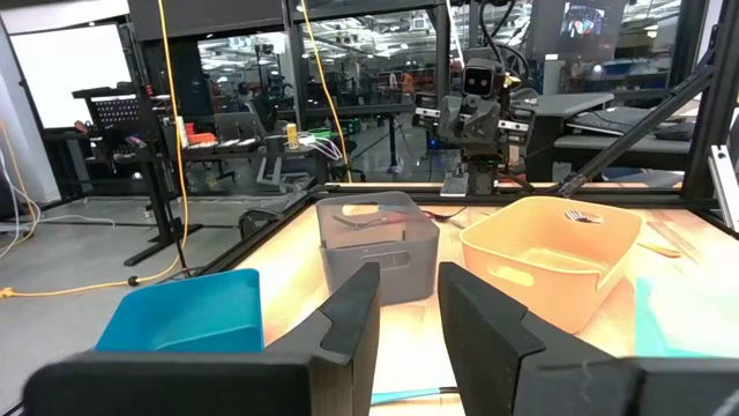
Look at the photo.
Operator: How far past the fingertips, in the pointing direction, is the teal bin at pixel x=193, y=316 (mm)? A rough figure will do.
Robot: It's 235 millimeters.
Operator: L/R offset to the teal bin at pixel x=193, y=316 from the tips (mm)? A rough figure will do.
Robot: Roughly 201 millimeters to the left for the teal bin at pixel x=193, y=316.
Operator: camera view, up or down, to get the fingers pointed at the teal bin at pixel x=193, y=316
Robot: Should be down.
